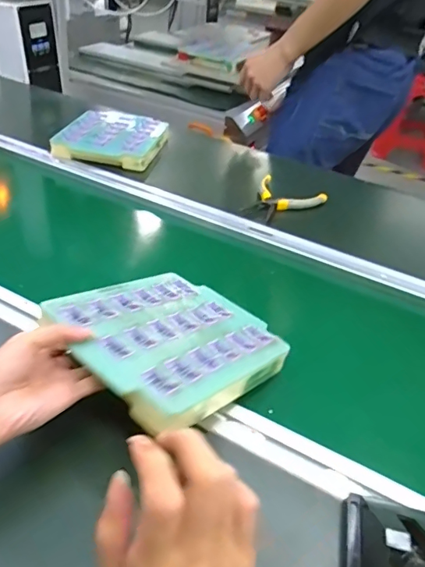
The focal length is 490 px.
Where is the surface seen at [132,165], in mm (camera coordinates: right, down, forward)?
(-143, -212, 885)

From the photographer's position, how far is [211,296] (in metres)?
0.577

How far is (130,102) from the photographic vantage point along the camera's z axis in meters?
1.344

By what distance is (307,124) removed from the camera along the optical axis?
3.408 ft

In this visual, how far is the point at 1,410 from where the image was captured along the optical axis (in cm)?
35.9

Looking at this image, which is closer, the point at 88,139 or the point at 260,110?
the point at 88,139

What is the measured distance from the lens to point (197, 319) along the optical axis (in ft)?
1.731

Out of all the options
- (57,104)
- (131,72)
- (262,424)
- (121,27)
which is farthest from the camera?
(121,27)

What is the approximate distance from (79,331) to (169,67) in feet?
3.670

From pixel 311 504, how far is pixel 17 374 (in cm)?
26.3

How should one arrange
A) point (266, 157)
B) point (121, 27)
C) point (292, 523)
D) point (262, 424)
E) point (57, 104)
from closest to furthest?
point (292, 523) < point (262, 424) < point (266, 157) < point (57, 104) < point (121, 27)

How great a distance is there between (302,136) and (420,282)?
1.598 feet

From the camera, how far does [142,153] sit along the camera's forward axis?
0.901 m

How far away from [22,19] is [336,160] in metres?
0.826

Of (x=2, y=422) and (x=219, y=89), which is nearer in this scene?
(x=2, y=422)

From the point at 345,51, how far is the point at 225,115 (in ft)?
1.156

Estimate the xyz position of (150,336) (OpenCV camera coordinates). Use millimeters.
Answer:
(-60, 51, 471)

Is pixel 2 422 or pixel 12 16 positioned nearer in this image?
pixel 2 422

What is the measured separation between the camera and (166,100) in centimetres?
133.2

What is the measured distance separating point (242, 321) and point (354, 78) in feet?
2.242

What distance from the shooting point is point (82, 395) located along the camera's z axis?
1.387 ft

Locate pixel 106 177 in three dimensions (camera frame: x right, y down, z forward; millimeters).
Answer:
(-191, -191, 884)

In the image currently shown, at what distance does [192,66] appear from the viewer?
1304 millimetres
